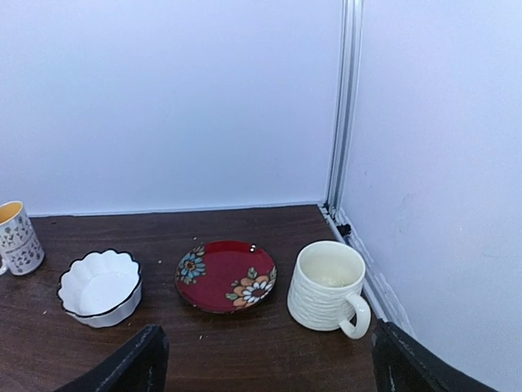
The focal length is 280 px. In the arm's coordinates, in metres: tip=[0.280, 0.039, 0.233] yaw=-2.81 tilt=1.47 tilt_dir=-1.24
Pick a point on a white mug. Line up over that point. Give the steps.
White mug: at (325, 298)
Spot straight below the gripper: below the image
Gap right in the image ≈ 0.070 m
Gap up in the image ≈ 0.155 m
Image right, in the arm's axes = (cos(yaw), sin(yaw)) = (cos(-2.81), sin(-2.81)) = (-0.946, -0.326)
Image up, in the arm's axes = (-sin(yaw), cos(yaw)) = (0.326, -0.946)
Move = gap right * image right + gap up * image up = 0.070 * (-0.946, -0.326) + 0.155 * (0.326, -0.946) = (-0.016, -0.169) m
Goal = tip + move = (0.280, 0.039) + (-0.016, -0.169) = (0.264, -0.130) m
Distance to move = sqrt((-0.016)^2 + (-0.169)^2) = 0.170 m
Lined up before moving (within 0.02 m)? 0.170 >= 0.02, so no
